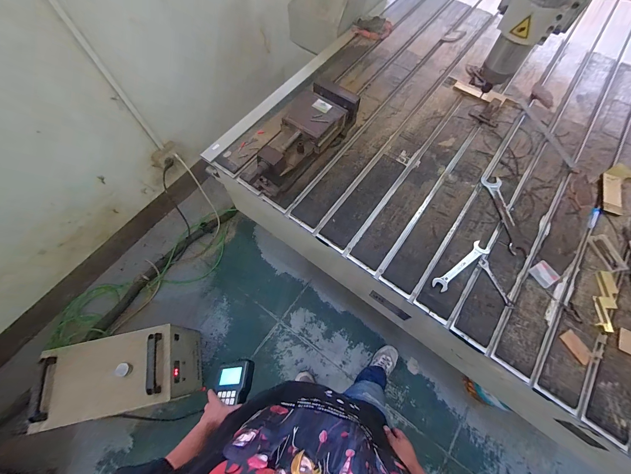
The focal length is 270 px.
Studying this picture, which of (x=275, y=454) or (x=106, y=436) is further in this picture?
(x=106, y=436)

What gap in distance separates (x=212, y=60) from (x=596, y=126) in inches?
64.26

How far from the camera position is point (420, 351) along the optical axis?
1289mm

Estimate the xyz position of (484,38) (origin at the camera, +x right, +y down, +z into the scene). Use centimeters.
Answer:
(68.0, -79.7, 108.7)

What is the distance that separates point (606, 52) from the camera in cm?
105.6

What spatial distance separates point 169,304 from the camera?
54.23 inches

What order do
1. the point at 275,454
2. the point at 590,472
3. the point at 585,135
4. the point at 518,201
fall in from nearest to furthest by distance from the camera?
the point at 275,454
the point at 518,201
the point at 585,135
the point at 590,472

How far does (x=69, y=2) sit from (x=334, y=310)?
58.33 inches

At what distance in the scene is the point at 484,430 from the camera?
1.16 metres

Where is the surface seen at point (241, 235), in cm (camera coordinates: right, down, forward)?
(-41.7, -1.1, 152.7)

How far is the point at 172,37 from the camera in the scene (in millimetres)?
1190

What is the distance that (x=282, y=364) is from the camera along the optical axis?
1.27 meters

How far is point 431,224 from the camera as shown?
0.74 meters

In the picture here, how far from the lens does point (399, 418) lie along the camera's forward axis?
1.18 m

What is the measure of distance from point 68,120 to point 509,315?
58.76 inches

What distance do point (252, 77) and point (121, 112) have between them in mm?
758

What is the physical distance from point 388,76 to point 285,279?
1.02 meters

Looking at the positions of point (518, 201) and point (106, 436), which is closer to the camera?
point (518, 201)

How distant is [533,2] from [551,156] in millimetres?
425

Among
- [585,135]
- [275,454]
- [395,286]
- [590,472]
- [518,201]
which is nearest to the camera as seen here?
[275,454]

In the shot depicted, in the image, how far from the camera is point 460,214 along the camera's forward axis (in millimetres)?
766

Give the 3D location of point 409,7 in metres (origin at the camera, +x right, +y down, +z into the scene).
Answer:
(0.410, -0.994, 1.176)
